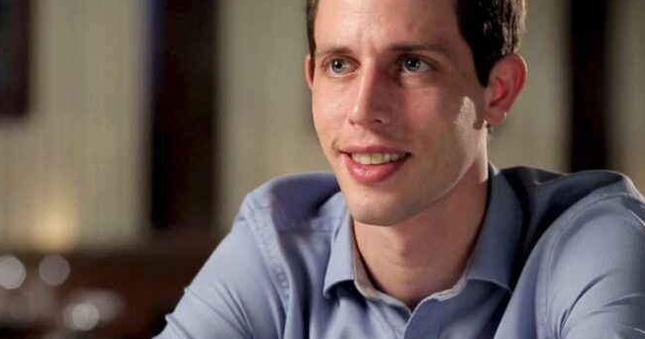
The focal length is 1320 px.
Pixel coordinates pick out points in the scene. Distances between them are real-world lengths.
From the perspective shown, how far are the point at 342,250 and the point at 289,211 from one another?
0.14 m

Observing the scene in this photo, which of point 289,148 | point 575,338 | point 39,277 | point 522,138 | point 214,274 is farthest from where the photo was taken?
point 522,138

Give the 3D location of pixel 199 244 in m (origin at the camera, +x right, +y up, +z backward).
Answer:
(-0.73, -0.44, -7.81)

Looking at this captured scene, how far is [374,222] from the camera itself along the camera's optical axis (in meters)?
1.47

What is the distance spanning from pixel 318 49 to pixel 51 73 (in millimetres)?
6185

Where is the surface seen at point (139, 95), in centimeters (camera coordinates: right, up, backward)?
(-110, 44, -787)

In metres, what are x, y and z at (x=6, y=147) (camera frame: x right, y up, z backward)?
(-1.76, 0.12, -7.30)

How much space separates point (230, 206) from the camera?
8.34 m

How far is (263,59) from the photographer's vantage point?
28.0 ft

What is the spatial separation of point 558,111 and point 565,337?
9.28 meters

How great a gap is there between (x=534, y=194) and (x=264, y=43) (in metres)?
6.99

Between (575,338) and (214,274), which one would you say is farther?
(214,274)

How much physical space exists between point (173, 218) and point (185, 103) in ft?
2.33

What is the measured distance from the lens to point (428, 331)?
5.02 ft

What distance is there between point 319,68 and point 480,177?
0.24m

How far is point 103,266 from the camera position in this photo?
743 cm

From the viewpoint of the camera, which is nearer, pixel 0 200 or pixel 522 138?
pixel 0 200

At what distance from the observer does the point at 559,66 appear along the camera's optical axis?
416 inches

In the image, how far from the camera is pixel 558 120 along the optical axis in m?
10.6

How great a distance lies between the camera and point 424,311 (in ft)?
5.00

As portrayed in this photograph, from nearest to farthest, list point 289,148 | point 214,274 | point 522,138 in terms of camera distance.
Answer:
point 214,274 → point 289,148 → point 522,138

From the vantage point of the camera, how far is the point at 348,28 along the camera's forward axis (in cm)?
145

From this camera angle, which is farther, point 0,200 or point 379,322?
point 0,200
